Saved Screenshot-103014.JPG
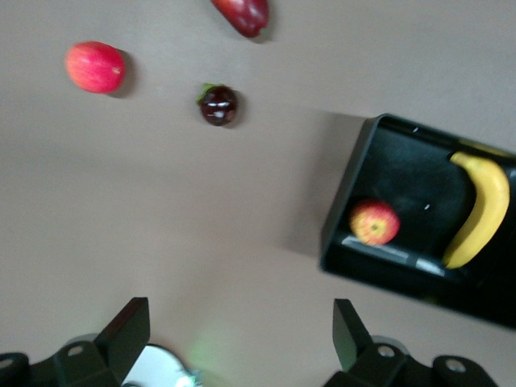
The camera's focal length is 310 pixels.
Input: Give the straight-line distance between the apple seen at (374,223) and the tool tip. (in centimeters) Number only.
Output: 36.0
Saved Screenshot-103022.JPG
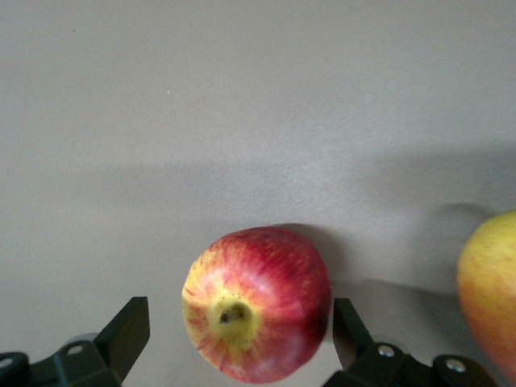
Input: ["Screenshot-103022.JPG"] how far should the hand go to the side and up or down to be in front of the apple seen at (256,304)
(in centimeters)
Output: 0.9 right, 2.1 up
